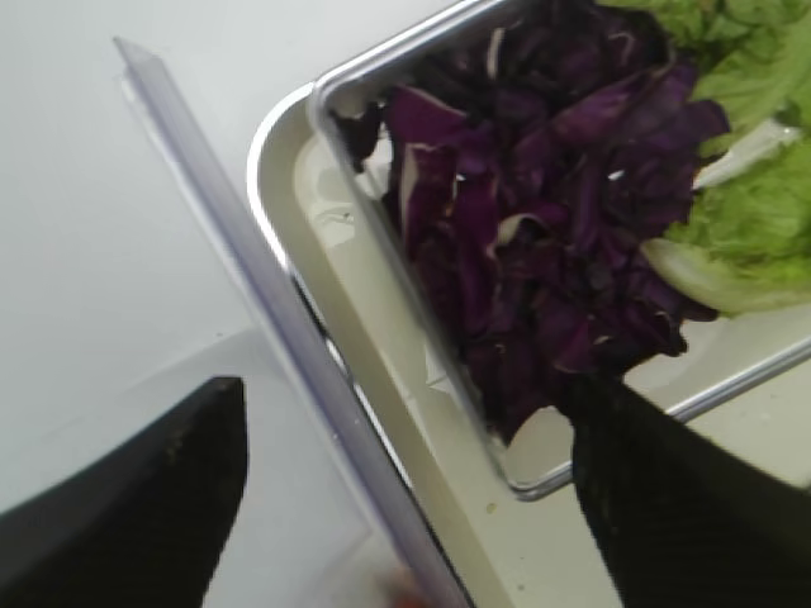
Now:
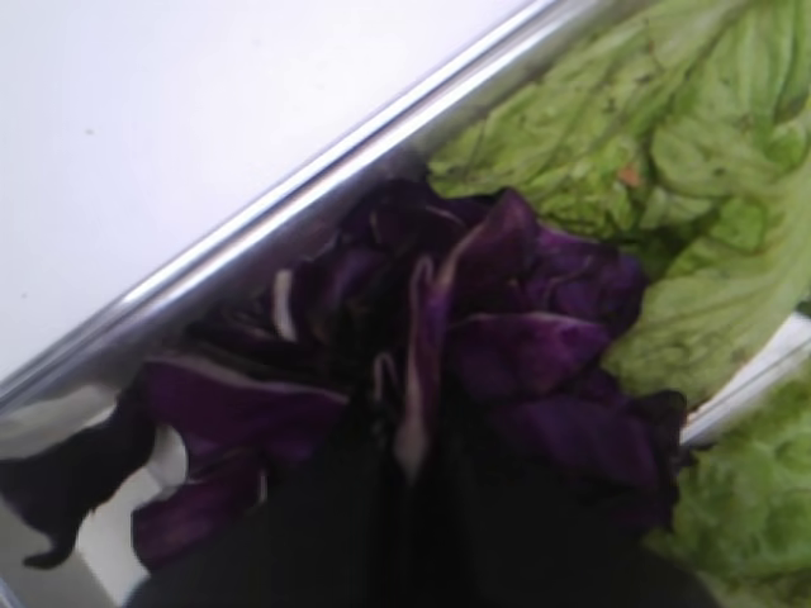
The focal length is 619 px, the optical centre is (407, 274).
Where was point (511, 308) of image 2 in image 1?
[622, 74]
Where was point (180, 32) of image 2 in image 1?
out of view
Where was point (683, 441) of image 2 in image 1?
[695, 186]
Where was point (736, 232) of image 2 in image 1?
[759, 48]
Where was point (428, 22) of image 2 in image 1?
out of view
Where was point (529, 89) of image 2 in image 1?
out of view
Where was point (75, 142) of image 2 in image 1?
out of view
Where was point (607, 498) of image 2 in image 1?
[650, 203]
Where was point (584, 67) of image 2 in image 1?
out of view
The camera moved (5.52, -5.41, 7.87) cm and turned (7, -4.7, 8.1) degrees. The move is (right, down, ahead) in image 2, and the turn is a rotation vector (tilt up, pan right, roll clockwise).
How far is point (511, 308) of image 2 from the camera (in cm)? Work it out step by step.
Same point in image 1: (622, 74)
Lens distortion: small
With the camera's turn undone = (622, 74) rotated by (-7, 4.7, -8.1) degrees = (647, 119)
Disparity in y = 119 − 308 = -189 px
Pixels from centre = 119 − 274 = -155 px
Depth = (focal length × move down − pixels from centre × move ahead) ÷ disparity = (619 × (-5.41) − (-155) × 7.87) ÷ (-189) = (-3348.79 − (-1219.85)) ÷ (-189) = -2128.94 ÷ (-189) = 11.3 cm
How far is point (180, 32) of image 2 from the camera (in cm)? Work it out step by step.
Same point in image 1: out of view, so can't triangulate
Estimated depth ≈ 13.9 cm
